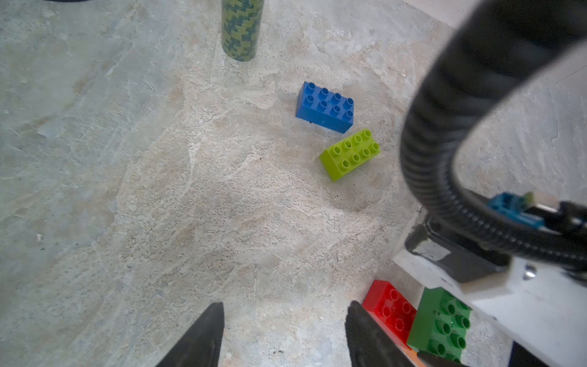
Q: distance gripper fingertips→the blue brick located at (325,109)? No need to be exact.
A: 7 inches
